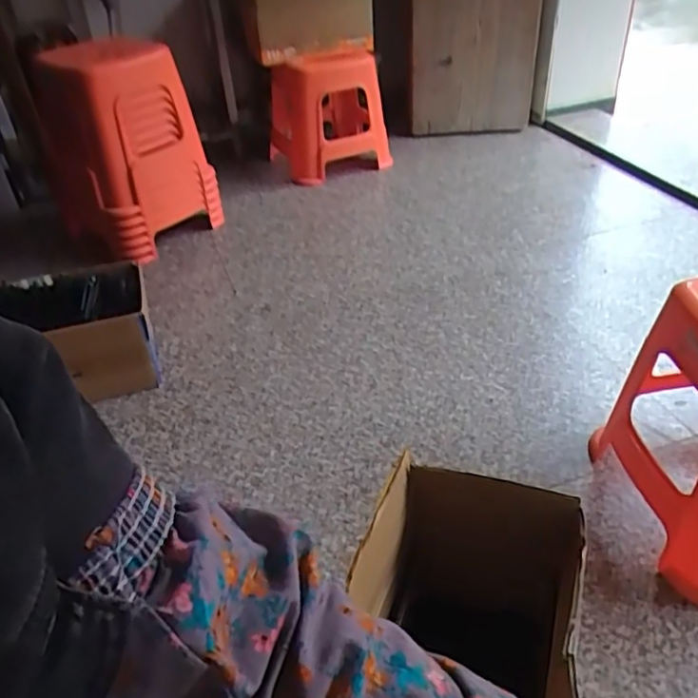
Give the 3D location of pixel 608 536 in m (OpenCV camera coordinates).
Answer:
(0.361, 0.262, 0.885)

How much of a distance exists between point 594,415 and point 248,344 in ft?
2.11

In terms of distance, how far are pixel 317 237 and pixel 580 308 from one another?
2.036 ft

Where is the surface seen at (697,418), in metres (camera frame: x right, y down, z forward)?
(0.582, 0.117, 1.062)

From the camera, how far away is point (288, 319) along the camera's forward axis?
4.216 ft

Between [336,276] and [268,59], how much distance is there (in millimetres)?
642

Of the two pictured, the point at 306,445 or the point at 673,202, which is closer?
the point at 306,445

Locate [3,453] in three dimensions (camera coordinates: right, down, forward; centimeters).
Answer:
(-10.3, 3.1, 19.0)

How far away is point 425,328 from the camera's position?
1.25 m

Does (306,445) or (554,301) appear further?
(554,301)

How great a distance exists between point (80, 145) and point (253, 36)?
528 mm

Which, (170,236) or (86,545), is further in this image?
(170,236)

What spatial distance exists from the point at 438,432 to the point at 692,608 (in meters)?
0.42

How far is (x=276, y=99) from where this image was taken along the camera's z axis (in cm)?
168.1

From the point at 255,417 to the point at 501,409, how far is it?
42.2 centimetres

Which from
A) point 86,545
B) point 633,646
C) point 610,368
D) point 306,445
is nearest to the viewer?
point 86,545

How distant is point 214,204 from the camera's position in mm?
1527

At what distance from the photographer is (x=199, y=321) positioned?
4.267 feet

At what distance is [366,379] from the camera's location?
3.771 feet

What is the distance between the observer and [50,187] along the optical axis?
1494mm

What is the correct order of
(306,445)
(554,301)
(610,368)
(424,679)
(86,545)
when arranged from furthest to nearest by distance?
(554,301), (610,368), (306,445), (424,679), (86,545)

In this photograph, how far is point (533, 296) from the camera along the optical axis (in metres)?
1.33

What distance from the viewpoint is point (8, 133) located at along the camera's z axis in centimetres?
172.4
